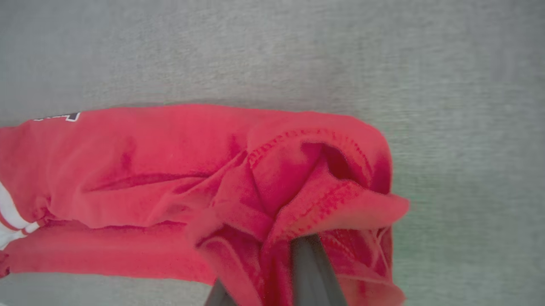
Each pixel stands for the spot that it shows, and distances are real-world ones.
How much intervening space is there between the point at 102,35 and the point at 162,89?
0.09 m

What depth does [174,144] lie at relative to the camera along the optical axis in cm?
14.7

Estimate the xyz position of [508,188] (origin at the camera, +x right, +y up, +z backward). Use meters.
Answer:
(0.117, -0.018, -0.098)

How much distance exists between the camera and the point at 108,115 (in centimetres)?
16.3

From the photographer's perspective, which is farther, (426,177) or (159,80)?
(159,80)

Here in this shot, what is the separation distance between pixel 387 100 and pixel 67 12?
308mm

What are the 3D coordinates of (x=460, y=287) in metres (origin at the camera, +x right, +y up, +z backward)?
(0.096, -0.070, -0.102)

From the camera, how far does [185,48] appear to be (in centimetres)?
15.1

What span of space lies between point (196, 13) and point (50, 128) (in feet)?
0.58

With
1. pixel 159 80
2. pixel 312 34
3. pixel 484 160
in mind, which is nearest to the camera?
pixel 484 160

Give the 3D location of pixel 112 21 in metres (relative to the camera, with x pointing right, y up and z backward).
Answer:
(-0.139, 0.113, -0.177)

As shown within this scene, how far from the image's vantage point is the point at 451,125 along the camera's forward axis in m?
0.11

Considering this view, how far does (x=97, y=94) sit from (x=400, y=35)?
226mm

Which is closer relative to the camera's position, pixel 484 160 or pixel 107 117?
pixel 484 160

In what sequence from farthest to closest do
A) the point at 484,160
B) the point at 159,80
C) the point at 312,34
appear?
the point at 159,80 > the point at 312,34 > the point at 484,160

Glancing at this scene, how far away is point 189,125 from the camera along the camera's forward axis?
14.2cm

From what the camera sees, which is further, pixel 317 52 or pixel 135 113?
pixel 135 113

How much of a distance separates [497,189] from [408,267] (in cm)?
6.0

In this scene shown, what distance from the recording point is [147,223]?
147 mm

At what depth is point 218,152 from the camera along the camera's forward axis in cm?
13.4

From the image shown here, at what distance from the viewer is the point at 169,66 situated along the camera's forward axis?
15.4 cm

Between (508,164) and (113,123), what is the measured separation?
0.821ft

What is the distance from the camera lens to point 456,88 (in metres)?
0.11
